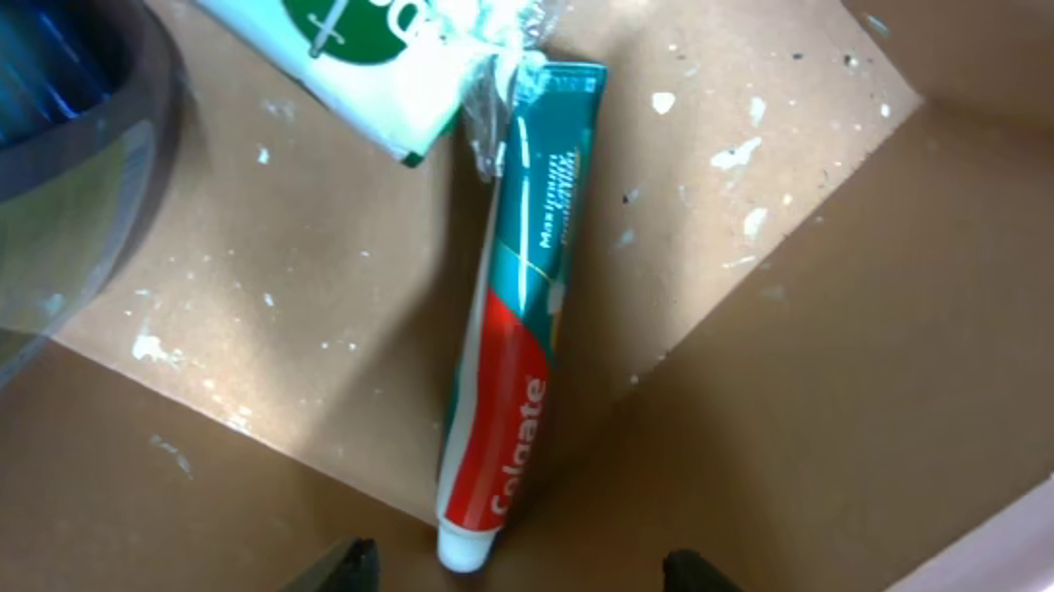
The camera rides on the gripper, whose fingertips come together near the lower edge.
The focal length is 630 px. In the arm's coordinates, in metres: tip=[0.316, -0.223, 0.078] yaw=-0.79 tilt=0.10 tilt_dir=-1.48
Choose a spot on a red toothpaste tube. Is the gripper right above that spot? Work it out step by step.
Red toothpaste tube: pixel (525, 271)
Where the gripper would land: (494, 364)
Gap right in the image ≈ 0.007 m
Gap up in the image ≈ 0.023 m
Image right, in the arm's axes = (cos(yaw), sin(yaw)) = (cos(-0.79), sin(-0.79)) = (0.704, -0.710)
Image up, in the arm's axes = (-sin(yaw), cos(yaw)) = (0.710, 0.704)
Move = gap right × image right + gap up × image up = 0.007 × (0.704, -0.710) + 0.023 × (0.710, 0.704) = (0.021, 0.011) m
Target = tip + move = (0.316, -0.223) + (0.021, 0.011) = (0.337, -0.212) m
Distance to move = √(0.021² + 0.011²) = 0.024 m
Lined up (within 0.02 m)? 0.024 ≥ 0.02, so no
